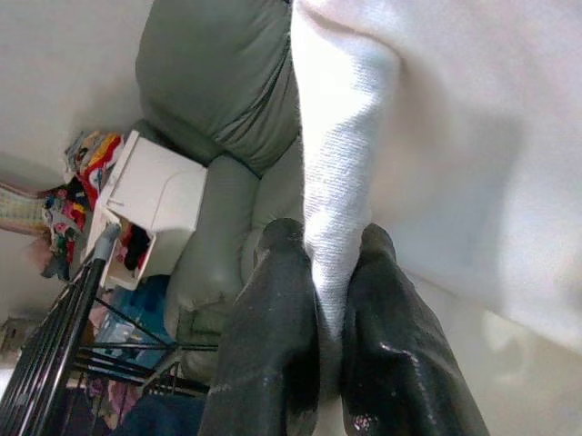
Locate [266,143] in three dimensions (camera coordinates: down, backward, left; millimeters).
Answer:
(-232, -1126, 76)

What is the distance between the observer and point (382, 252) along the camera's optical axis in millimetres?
72

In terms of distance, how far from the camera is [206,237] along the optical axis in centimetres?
106.1

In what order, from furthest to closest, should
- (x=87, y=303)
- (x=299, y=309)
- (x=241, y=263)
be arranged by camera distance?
1. (x=241, y=263)
2. (x=87, y=303)
3. (x=299, y=309)

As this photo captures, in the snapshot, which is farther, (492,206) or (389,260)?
(492,206)

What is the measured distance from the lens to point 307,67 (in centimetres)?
6.5

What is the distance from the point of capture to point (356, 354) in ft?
0.200

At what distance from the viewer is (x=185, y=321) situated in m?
1.085

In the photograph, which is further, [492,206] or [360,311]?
[492,206]

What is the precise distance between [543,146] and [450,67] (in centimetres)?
3.9

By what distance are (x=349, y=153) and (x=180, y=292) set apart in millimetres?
1068

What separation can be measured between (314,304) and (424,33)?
5.5cm

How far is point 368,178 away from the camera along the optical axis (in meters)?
0.064

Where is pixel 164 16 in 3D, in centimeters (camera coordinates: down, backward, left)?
(-58.2, -104.5, 36.7)

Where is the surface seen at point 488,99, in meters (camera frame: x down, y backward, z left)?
(-0.029, -0.088, -0.048)

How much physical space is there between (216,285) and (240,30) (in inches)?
27.78

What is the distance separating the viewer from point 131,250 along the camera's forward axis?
117.0 centimetres

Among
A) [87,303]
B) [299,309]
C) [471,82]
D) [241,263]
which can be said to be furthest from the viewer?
[241,263]

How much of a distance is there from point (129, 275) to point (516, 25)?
1.284 meters

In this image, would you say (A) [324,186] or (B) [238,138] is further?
(B) [238,138]

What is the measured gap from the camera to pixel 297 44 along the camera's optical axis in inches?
2.61

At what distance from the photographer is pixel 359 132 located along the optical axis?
62 millimetres
